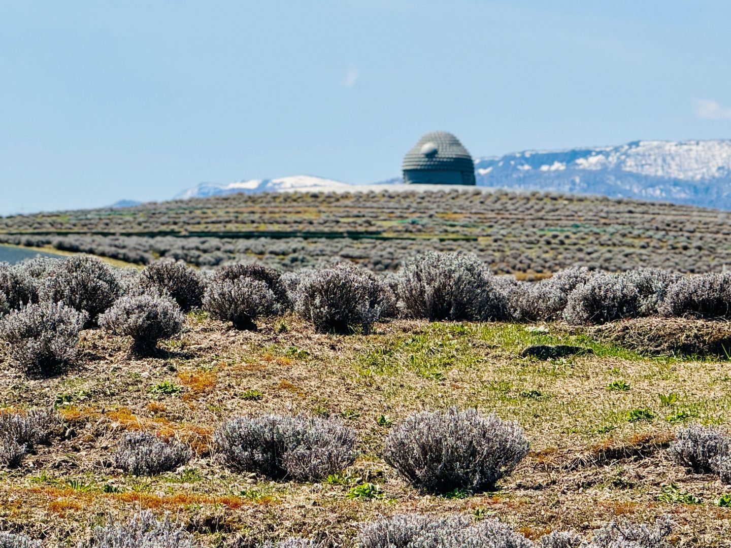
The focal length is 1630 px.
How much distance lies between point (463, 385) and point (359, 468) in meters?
6.12

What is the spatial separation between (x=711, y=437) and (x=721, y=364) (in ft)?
28.3

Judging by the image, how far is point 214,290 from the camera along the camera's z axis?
27141 millimetres

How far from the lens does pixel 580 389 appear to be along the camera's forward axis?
812 inches

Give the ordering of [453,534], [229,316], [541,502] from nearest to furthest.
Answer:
[453,534] < [541,502] < [229,316]

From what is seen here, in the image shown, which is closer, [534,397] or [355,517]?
[355,517]

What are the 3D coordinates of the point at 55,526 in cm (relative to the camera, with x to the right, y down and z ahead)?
(-212, 173, 1116)

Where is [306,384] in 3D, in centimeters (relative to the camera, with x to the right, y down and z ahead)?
(-74, 139, 2052)

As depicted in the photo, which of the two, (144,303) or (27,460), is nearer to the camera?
(27,460)

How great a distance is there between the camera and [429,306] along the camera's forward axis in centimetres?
3017

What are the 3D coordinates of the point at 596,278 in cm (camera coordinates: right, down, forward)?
(409, 8, 2891)

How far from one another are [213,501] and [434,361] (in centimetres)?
1145

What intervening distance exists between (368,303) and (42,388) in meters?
9.19

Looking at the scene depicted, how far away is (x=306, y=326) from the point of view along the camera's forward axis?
27.7 m

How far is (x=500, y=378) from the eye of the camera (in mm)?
21750

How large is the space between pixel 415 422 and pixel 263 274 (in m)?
17.0

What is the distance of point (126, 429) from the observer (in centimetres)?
1653

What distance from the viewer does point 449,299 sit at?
30234mm

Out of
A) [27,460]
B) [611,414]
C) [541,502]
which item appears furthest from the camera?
[611,414]

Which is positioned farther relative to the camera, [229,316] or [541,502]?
[229,316]

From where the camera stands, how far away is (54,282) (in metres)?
27.3

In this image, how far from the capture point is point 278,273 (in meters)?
32.7

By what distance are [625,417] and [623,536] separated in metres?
7.65
